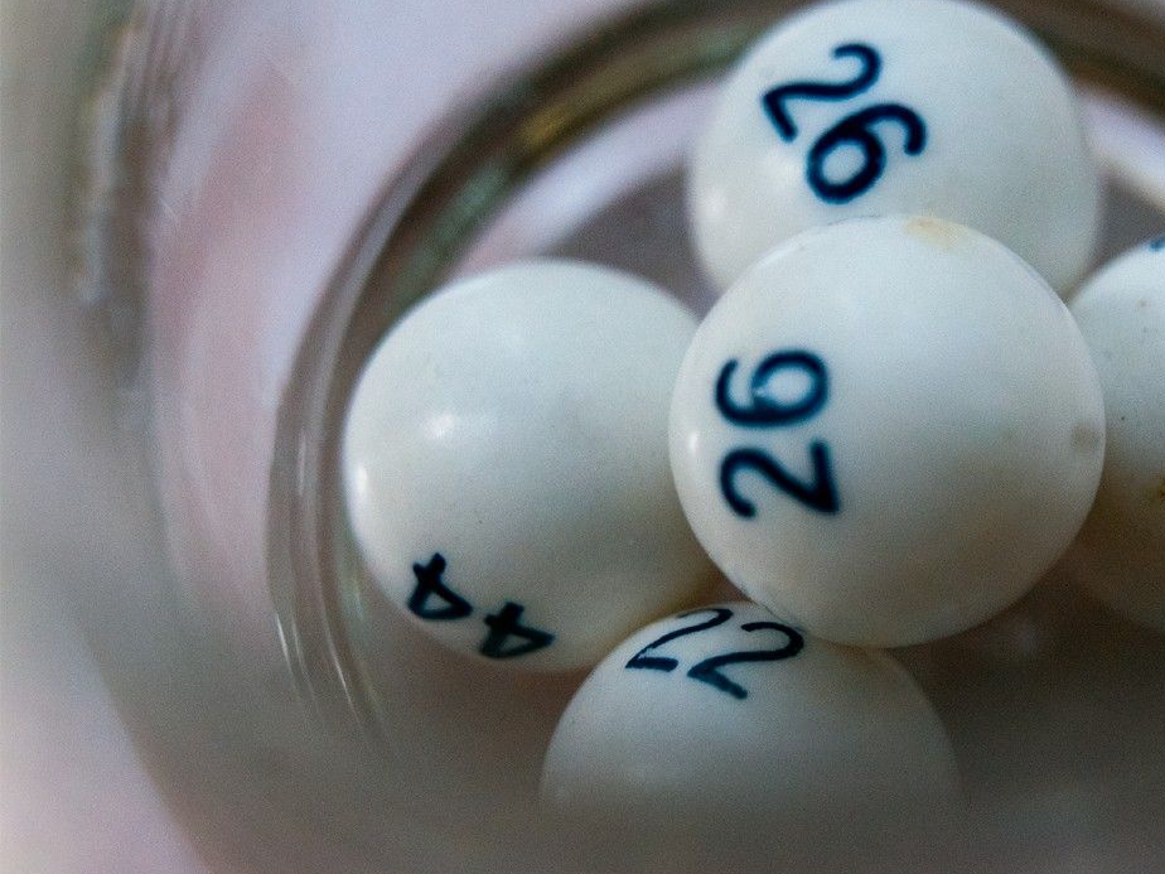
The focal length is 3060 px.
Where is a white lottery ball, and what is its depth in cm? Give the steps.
Position in the image: (889, 431)
Endpoints: (692, 522), (1076, 336)
Size in the image = √((1076 - 692)² + (522 - 336)²) = 427 px
Real size ≈ 2.3 cm
Distance from the camera = focal length × real size / size in the image = 3060 × 2.3 / 427 = 16.5 cm
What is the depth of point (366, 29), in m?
0.206
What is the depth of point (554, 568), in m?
0.180
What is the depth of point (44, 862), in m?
0.192
